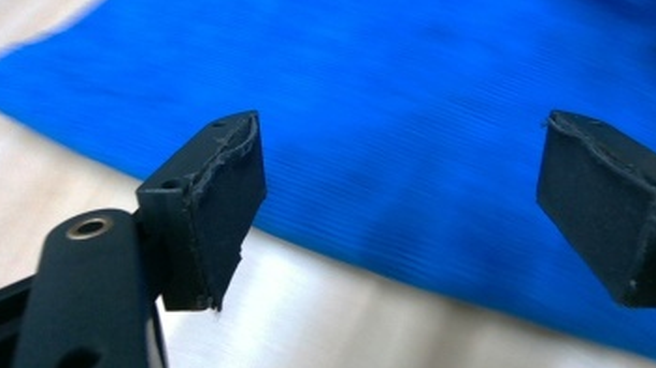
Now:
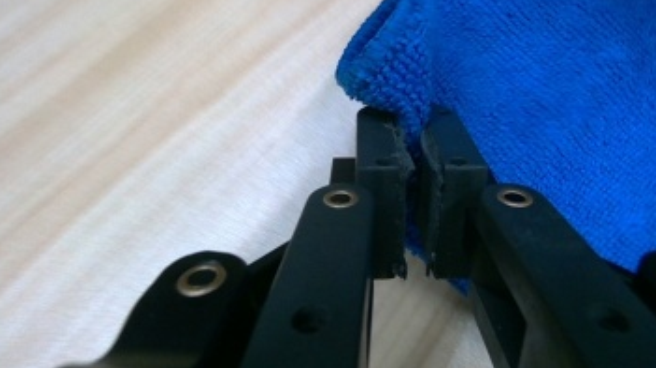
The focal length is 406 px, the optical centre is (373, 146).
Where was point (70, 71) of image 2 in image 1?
out of view
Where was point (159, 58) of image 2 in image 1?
out of view
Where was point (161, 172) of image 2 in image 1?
out of view
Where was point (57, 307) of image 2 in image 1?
out of view
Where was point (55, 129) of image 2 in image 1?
out of view
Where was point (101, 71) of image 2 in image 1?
out of view
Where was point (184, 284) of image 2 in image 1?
on the gripper
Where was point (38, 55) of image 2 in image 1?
out of view
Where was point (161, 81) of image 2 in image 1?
out of view
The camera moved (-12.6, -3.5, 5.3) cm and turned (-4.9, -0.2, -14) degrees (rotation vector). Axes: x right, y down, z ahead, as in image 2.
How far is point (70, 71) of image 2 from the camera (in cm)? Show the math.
In image 1: out of view, so can't triangulate
Estimated depth ~ 14.5 cm
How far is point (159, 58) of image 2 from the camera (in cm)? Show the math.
In image 1: out of view, so can't triangulate
Estimated depth ~ 14.6 cm
